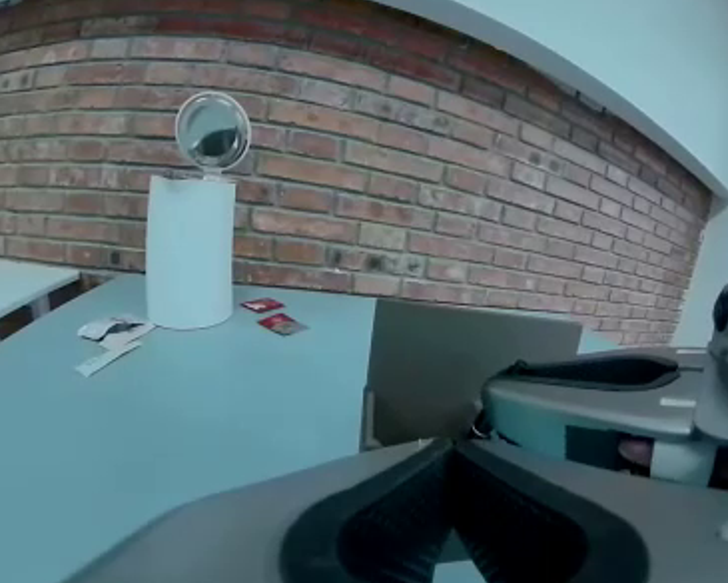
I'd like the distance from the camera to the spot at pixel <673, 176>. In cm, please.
70.8
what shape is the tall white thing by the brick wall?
it's shaped like a cylinder.
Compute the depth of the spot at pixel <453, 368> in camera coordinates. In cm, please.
18.6
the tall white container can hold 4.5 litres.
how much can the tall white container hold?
it can hold 4.5 litres.
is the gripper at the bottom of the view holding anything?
no, it doesn't seem to be holding anything.
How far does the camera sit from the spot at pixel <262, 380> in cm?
35.0
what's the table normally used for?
putting things on
